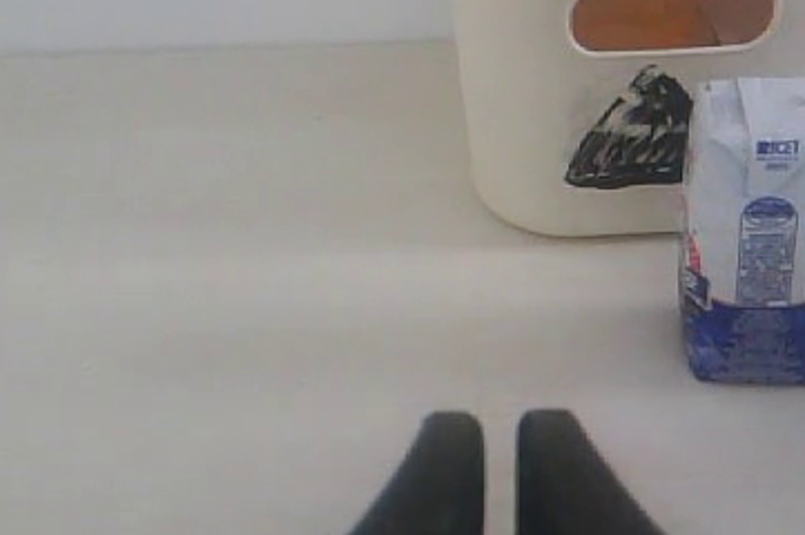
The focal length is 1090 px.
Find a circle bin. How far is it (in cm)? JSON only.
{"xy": [576, 119], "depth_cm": 44.5}
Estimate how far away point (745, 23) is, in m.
0.451
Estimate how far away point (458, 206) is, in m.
0.519
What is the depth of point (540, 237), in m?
0.493
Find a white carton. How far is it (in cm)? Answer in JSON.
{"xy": [763, 146], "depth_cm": 34.6}
